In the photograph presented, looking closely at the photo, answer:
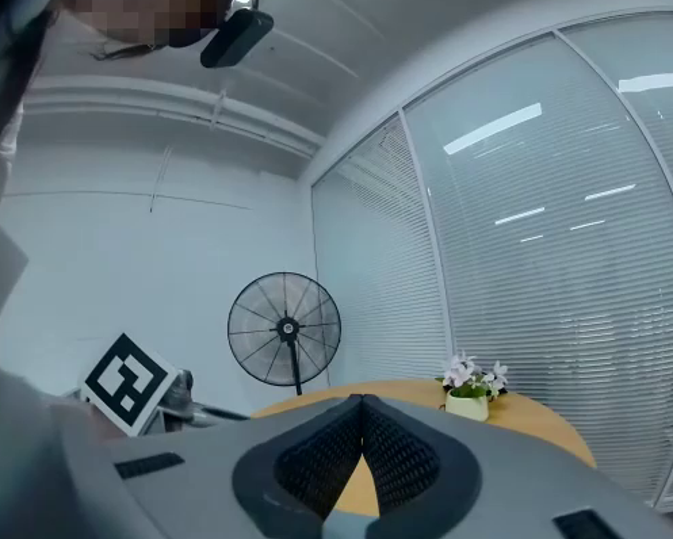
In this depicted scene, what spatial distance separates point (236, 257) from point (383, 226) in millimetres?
1186

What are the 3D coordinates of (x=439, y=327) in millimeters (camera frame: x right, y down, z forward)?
(496, 275, 881)

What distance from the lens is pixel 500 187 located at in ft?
2.31

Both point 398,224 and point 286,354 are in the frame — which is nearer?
point 398,224

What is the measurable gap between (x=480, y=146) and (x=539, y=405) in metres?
1.10

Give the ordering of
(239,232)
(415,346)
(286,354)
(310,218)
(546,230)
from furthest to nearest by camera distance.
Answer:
1. (310,218)
2. (239,232)
3. (286,354)
4. (415,346)
5. (546,230)

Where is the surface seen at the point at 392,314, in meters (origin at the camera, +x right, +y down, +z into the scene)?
(0.318, 0.260, 1.119)

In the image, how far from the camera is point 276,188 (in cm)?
202.9

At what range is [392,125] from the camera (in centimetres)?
124.1

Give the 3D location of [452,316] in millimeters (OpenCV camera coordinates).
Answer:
(538, 210, 832)

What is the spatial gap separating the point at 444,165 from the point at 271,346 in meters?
1.51

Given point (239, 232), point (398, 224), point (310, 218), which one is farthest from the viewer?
point (310, 218)

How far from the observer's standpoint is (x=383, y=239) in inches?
48.07

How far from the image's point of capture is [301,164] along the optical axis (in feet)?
7.25

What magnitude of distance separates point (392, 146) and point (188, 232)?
1613 millimetres

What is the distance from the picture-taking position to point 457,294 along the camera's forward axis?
83.0 cm

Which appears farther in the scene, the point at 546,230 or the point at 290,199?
the point at 290,199

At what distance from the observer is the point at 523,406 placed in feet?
1.21

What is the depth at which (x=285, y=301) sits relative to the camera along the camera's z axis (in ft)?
4.63

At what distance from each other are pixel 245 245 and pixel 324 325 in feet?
3.14

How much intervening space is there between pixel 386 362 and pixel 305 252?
4.028ft

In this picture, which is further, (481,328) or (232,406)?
(232,406)

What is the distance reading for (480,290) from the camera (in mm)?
749
